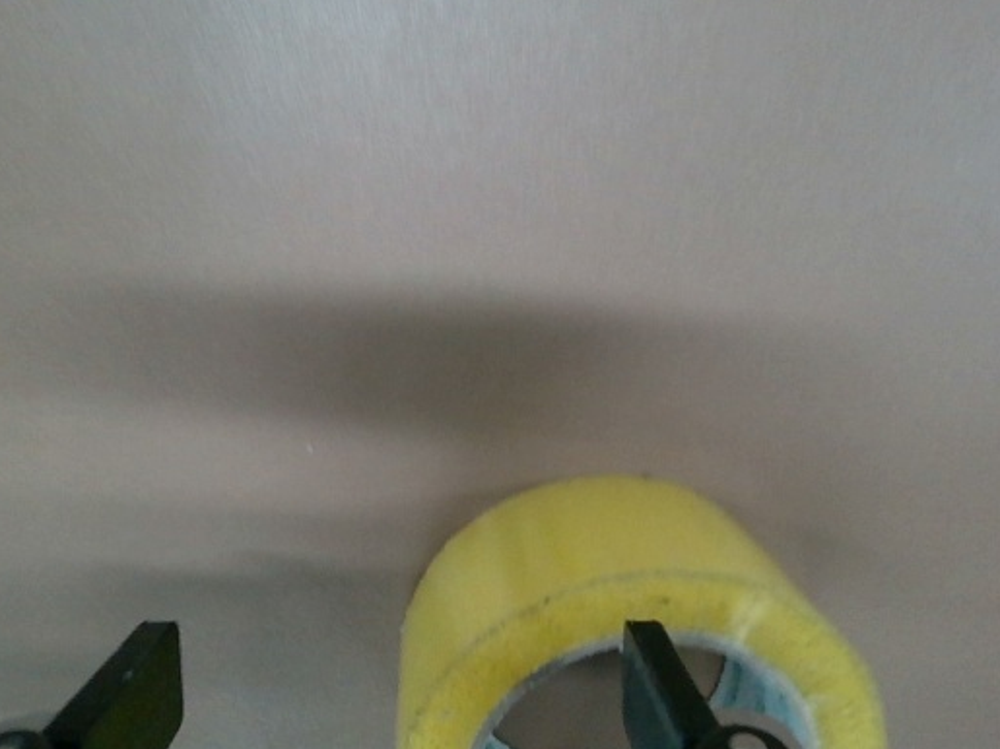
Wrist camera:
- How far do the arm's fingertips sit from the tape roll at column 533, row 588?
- 32 mm
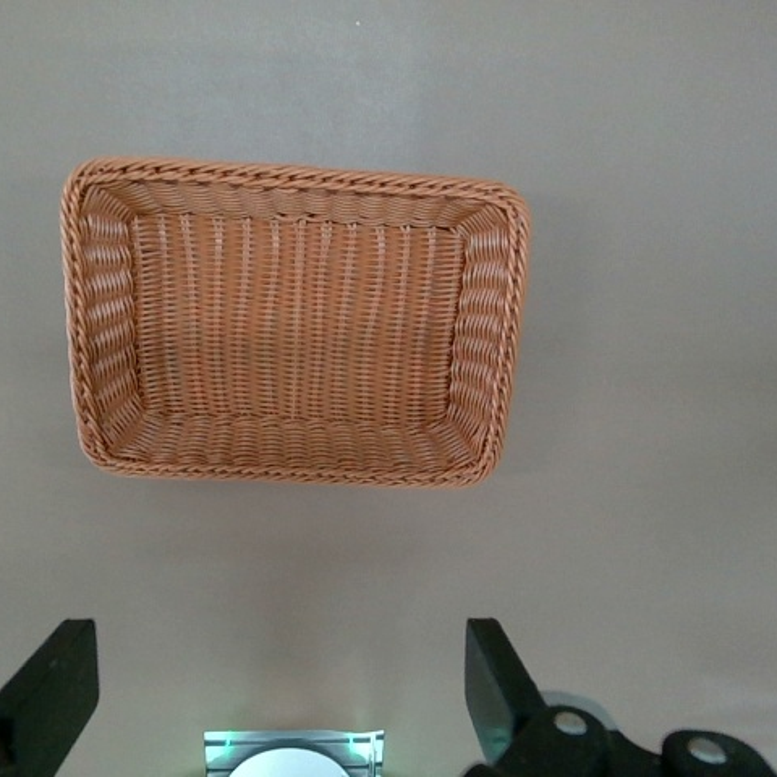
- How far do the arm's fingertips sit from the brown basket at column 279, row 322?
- 391 mm
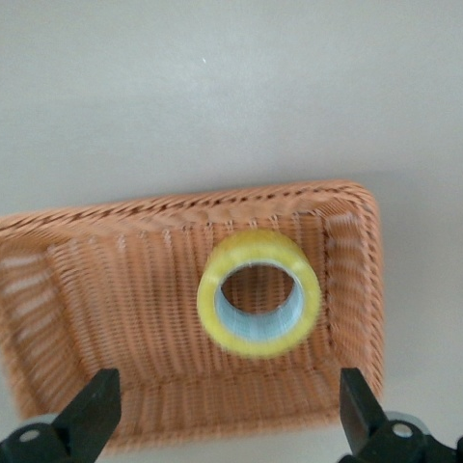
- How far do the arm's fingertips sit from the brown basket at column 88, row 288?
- 264 mm
